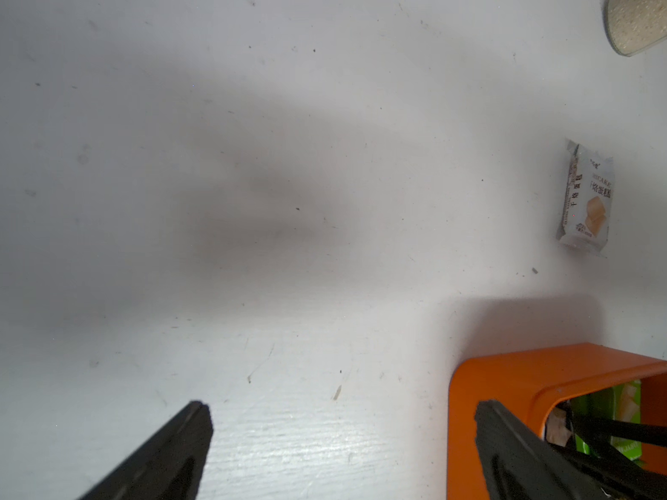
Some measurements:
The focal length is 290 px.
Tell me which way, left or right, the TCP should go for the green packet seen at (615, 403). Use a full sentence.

Aligning the TCP with the green packet seen at (615, 403) requires a shift to the right.

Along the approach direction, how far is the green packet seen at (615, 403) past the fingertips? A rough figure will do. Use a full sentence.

Ignoring sideways offset, the green packet seen at (615, 403) is ahead of the fingertips along the gripper's pointing direction by 8 cm.

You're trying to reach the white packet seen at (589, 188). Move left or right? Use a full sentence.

Horizontally, the white packet seen at (589, 188) is offset from the gripper to the right.

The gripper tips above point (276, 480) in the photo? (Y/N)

Y.

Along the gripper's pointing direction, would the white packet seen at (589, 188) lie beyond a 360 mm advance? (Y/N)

N

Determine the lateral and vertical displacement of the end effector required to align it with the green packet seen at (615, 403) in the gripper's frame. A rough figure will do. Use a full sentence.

Aligning the claw with the green packet seen at (615, 403) in the gripper frame takes 21 cm to the right and 11 cm down.

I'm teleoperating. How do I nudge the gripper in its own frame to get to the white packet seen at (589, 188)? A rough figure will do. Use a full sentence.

The hand-frame displacement from the fingertips to the white packet seen at (589, 188) is 21 cm to the right, 2 cm up and 18 cm forward.

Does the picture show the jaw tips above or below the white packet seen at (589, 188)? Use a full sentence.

The jaw tips appear below the white packet seen at (589, 188) in the picture.

